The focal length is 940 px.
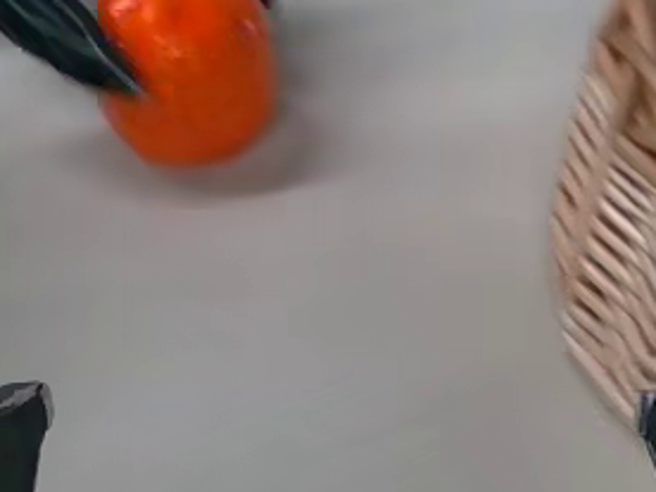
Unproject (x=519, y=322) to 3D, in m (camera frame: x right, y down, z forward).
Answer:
(0.060, 0.024, 0.300)

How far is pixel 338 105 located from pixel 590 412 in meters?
0.148

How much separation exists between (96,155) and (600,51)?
18.0cm

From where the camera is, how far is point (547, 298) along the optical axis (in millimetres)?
306

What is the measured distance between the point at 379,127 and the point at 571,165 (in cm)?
9.4

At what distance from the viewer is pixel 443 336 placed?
11.64 inches

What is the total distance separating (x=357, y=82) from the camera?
0.366 metres

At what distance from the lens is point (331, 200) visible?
0.329 metres

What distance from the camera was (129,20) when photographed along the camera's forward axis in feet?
0.968

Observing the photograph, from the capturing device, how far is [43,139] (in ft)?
1.126

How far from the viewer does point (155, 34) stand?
0.295m

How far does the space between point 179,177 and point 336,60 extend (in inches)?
3.28

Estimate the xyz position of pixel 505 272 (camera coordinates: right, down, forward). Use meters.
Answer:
(0.058, 0.009, 0.312)

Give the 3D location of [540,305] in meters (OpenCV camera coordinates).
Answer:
(0.068, 0.019, 0.304)

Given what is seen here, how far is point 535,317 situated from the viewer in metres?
0.301

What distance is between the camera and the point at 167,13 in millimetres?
296
